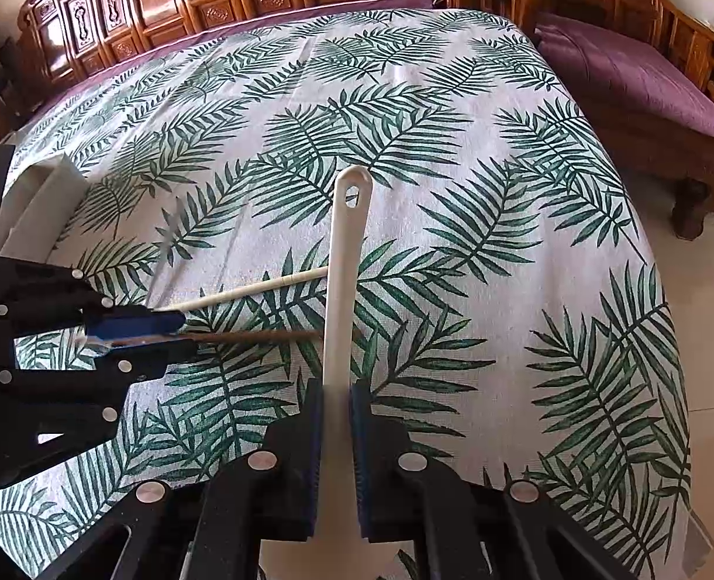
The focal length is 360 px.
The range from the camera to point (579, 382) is 16 centimeters.
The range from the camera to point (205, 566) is 5 centimeters.
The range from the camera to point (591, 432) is 14 centimeters.
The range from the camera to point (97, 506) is 14 centimeters.
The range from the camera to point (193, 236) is 24 centimeters.
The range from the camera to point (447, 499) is 7 centimeters.
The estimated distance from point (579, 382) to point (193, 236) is 26 centimeters.
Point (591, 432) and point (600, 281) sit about 9 centimeters from each other.
